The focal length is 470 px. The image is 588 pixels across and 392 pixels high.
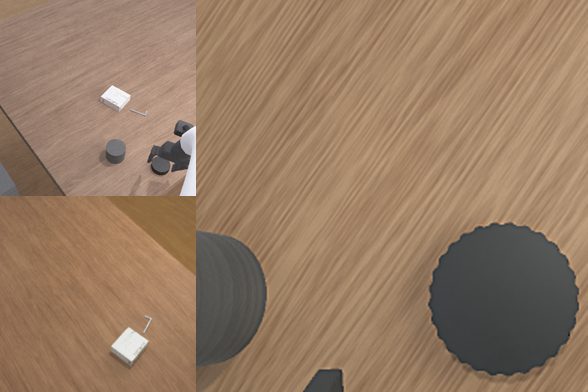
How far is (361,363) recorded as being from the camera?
19.9 cm

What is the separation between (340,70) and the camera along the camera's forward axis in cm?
23.1

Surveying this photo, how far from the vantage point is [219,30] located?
262 millimetres

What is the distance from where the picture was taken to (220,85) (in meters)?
0.255

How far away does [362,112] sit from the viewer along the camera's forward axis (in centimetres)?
22.2
